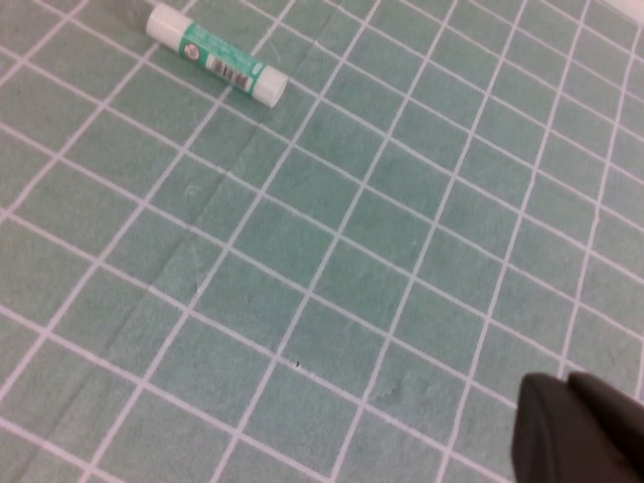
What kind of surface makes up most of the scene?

A green surface with a white grid

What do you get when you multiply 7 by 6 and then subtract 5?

37

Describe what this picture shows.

A white and green glue stick lies on a green surface marked with a white grid, with part of a dark gripper visible in the bottom right corner.

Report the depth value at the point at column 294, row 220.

The point at column 294, row 220 appears at a camera distance of 32.0 centimeters.

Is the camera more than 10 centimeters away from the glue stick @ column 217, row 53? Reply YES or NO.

YES

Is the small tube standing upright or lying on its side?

It is lying on its side.

